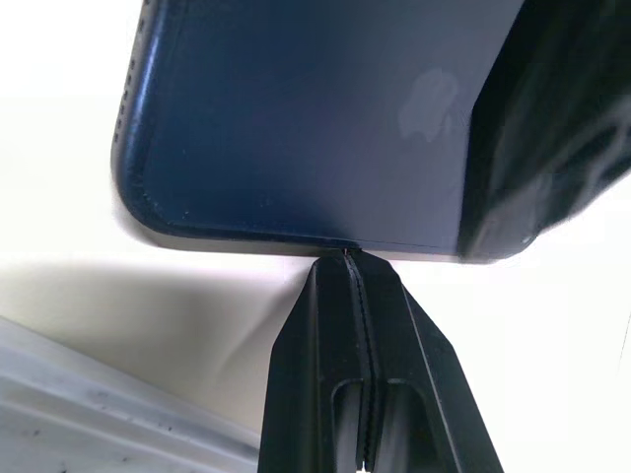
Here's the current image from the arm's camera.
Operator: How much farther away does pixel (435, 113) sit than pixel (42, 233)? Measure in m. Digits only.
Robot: 0.029
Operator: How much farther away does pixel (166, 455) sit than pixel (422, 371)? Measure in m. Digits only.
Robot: 0.025
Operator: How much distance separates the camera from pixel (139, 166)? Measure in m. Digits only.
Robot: 0.063
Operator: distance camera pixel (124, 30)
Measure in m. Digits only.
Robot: 0.068
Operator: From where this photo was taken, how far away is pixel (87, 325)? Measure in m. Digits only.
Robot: 0.073
